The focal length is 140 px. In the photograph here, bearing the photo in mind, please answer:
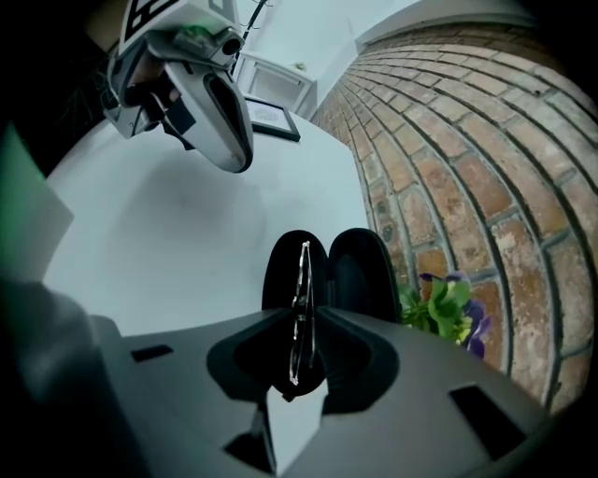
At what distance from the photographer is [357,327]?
0.208ft

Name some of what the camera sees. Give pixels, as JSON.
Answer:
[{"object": "thin wire glasses", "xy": [302, 279]}]

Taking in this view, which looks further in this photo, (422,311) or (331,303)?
(331,303)

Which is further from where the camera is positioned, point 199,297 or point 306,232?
point 306,232

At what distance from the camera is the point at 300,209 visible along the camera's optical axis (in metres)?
0.208

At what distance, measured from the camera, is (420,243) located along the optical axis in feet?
0.584

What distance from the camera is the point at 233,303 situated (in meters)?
0.122

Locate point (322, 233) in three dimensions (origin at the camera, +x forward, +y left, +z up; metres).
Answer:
(0.211, -0.032, 0.005)

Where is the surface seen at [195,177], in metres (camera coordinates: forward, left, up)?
(0.147, 0.135, 0.076)

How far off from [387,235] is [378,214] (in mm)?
55

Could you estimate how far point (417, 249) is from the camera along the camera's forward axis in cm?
18.0

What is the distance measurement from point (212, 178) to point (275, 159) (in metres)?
0.114

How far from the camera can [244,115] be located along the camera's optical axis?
109 mm

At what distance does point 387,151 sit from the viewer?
0.285 metres

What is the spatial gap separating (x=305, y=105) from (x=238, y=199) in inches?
82.45

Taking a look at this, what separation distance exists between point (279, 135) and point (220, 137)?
0.725ft

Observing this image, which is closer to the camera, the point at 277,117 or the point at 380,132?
the point at 277,117

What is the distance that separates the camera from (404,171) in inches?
9.17
